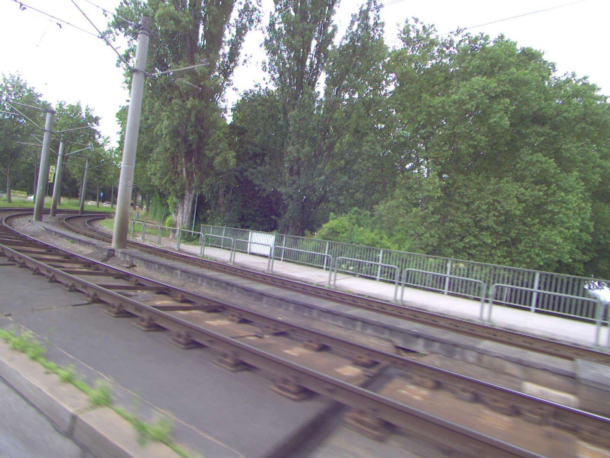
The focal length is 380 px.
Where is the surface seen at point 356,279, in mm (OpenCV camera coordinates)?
(1890, 1791, 13853)

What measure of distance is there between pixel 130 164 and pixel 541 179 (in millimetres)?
26356

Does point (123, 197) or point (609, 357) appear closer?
point (609, 357)

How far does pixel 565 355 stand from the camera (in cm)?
640

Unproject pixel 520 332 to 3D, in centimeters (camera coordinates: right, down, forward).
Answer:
(479, 220, 833)

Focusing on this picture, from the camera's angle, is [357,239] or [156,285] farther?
[357,239]

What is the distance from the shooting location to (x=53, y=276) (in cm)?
640

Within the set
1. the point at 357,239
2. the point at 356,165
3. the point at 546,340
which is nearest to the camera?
the point at 546,340

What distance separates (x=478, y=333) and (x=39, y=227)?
20969 mm

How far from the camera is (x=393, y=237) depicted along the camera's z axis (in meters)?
16.1

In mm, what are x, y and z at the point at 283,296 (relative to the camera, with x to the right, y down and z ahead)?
(-405, 1180, 6819)

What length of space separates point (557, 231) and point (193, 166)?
2458 cm

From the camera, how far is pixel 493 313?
9.52 meters

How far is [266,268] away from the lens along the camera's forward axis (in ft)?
46.2

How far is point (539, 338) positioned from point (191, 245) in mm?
17847

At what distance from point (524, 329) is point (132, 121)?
11.9 m

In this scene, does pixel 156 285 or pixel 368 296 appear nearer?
pixel 156 285

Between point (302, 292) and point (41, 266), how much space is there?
5.06 m

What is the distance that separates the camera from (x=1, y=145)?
118 feet

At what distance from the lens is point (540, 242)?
2514 centimetres

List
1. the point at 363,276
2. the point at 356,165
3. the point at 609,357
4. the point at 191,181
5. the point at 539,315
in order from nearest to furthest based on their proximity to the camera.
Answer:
the point at 609,357 → the point at 539,315 → the point at 363,276 → the point at 191,181 → the point at 356,165

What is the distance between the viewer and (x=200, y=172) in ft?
81.6

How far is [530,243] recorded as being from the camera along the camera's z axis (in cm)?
2553
